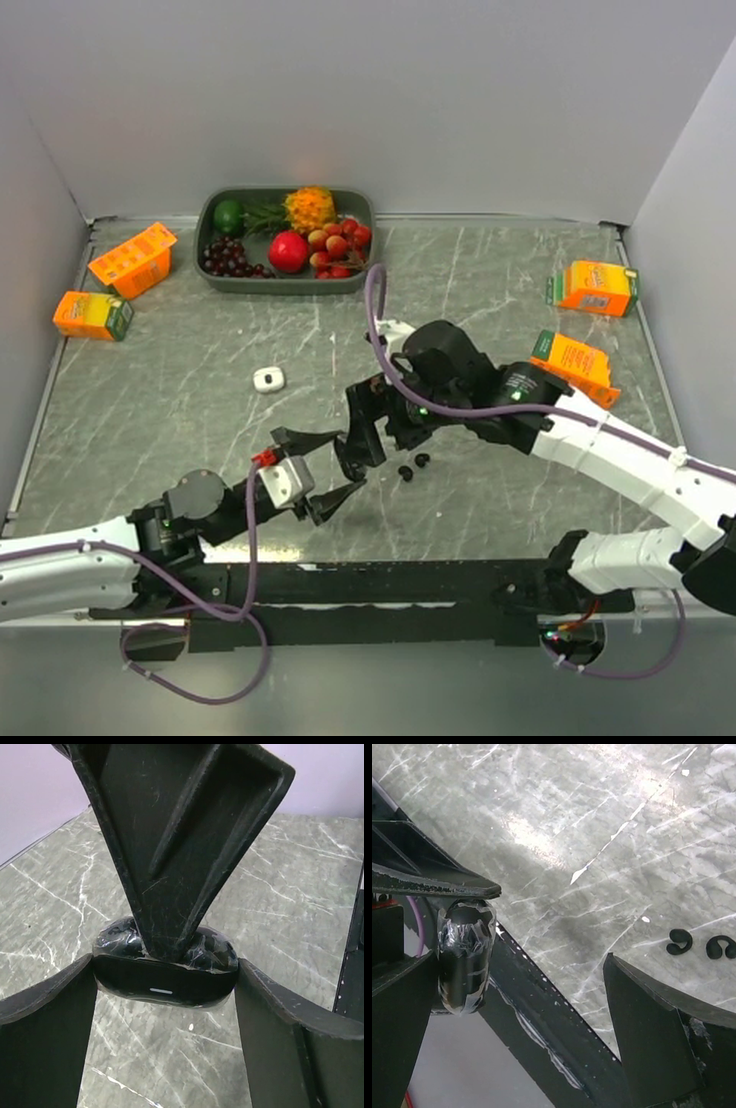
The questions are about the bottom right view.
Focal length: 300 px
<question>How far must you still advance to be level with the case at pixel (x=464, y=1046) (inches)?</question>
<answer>approximately 2.5 in</answer>
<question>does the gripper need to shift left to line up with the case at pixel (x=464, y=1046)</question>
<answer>yes</answer>
